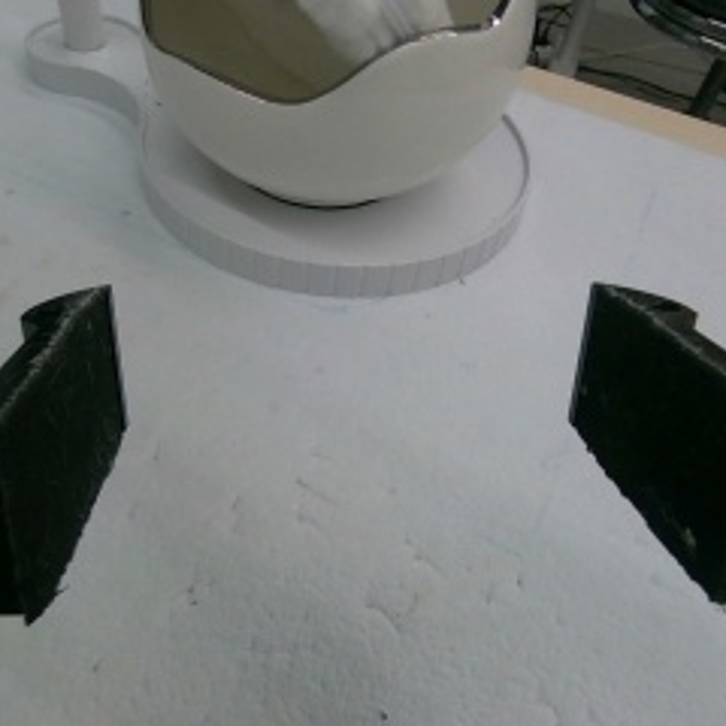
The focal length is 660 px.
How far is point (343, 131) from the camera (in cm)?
19.5
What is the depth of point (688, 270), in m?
0.261
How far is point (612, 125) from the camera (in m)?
0.330
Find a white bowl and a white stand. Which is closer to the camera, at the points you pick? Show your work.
White bowl: at (334, 110), depth ≈ 18.9 cm
White stand: at (397, 246), depth ≈ 24.1 cm
Comparison: 18.9 < 24.1
Answer: white bowl
